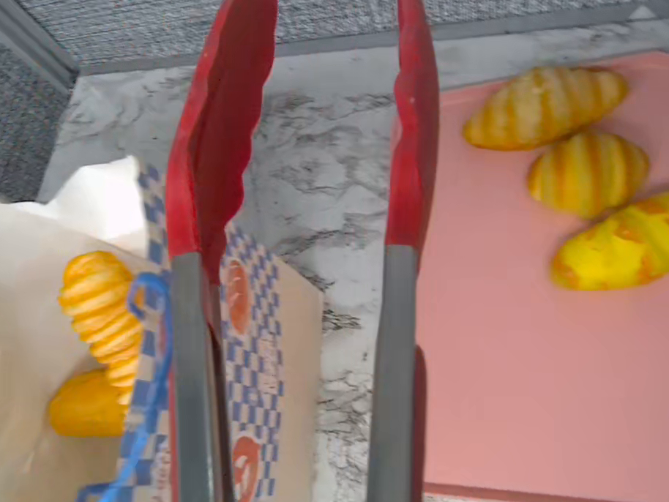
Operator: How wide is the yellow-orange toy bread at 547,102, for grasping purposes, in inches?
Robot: about 2.5 in
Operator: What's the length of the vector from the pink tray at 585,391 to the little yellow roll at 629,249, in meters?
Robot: about 0.113 m
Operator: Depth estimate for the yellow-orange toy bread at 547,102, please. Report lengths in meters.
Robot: about 0.440 m
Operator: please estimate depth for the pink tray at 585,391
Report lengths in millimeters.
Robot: about 404 mm
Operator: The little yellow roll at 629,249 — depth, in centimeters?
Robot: about 38.7 cm
